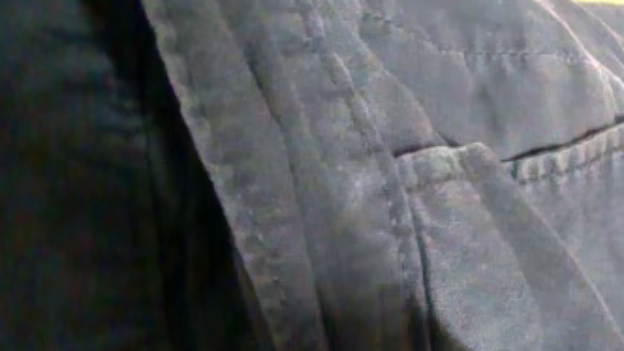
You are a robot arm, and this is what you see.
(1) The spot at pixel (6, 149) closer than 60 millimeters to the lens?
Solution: No.
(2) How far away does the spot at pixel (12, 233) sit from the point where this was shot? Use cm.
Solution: 10.0 centimeters.
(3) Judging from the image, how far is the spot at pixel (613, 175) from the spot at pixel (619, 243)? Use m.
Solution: 0.018 meters.
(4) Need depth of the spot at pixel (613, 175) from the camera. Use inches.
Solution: 6.1 inches.
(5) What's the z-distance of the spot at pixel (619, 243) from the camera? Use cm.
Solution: 15.3 centimeters.
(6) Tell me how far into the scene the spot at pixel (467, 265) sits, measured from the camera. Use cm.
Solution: 9.5 centimeters.
